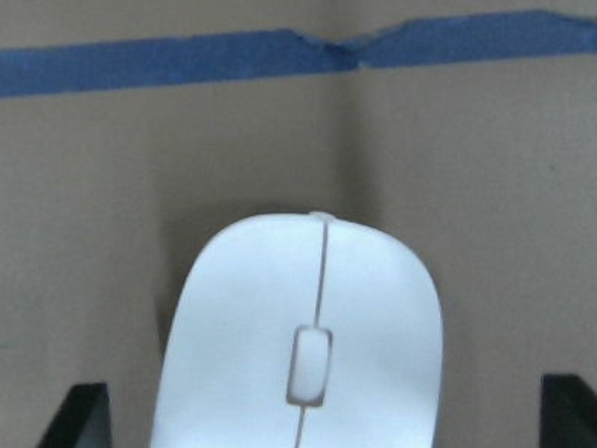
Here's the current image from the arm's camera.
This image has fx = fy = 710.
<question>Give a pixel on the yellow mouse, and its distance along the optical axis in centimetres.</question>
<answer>no yellow mouse in view</answer>
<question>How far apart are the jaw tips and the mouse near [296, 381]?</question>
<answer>~2.6 cm</answer>
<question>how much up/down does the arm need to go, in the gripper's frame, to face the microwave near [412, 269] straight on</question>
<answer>not found</answer>
